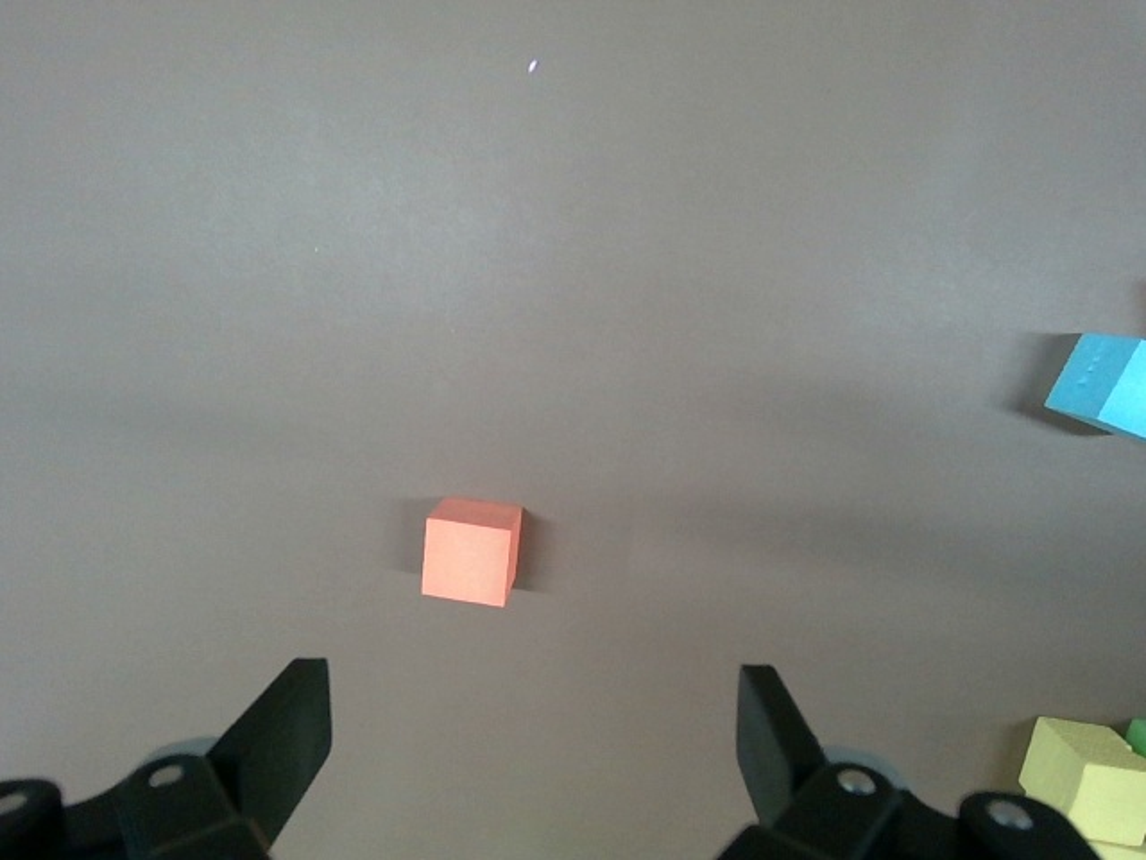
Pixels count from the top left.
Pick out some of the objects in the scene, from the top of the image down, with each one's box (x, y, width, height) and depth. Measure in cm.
blue block: [1046, 333, 100, 106]; 47.2 cm
orange cube: [421, 498, 102, 109]; 50.1 cm
yellow block: [1019, 717, 127, 130]; 51.2 cm

